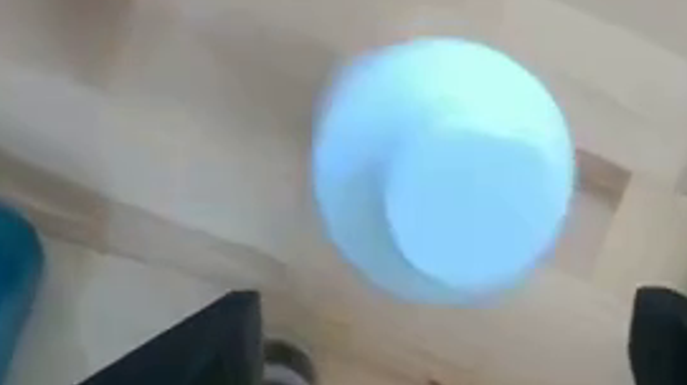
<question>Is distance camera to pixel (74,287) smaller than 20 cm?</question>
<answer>no</answer>
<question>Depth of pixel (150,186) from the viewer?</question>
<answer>28.6 cm</answer>
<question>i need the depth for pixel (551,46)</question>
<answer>28.1 cm</answer>
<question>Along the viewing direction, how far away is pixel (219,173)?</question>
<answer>28.6 cm</answer>
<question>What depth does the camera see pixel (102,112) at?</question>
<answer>28.2 cm</answer>
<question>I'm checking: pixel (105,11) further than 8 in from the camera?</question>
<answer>yes</answer>
